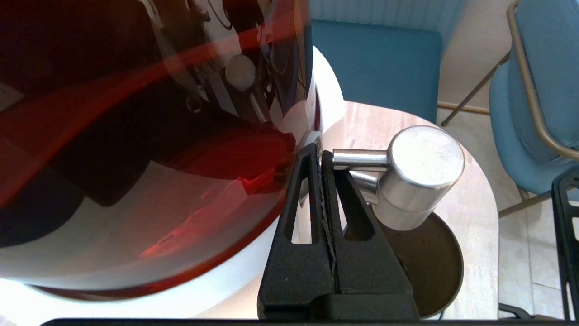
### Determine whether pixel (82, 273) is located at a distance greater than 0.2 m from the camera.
nope

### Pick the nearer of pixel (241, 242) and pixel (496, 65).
pixel (241, 242)

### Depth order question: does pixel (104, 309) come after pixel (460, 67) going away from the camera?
nope

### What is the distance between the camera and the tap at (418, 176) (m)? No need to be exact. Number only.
0.10

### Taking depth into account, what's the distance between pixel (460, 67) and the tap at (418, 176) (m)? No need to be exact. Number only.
1.24

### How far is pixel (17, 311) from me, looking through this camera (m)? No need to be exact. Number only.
0.12

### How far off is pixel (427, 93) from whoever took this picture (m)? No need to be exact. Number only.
0.88

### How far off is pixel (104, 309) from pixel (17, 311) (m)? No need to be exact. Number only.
0.04

